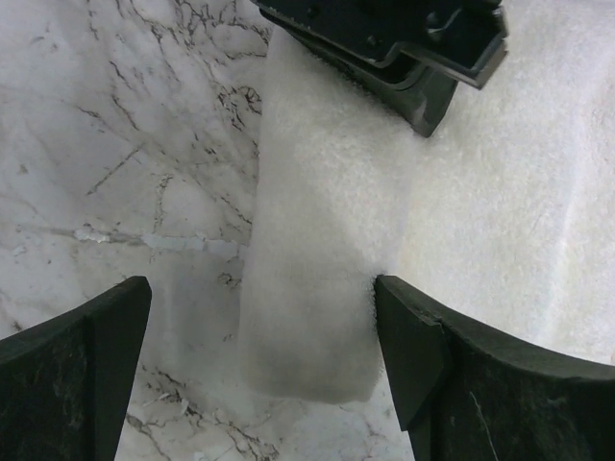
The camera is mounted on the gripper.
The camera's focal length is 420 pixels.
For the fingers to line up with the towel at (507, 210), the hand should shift 102 mm to the right.
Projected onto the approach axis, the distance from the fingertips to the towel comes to 35 mm.
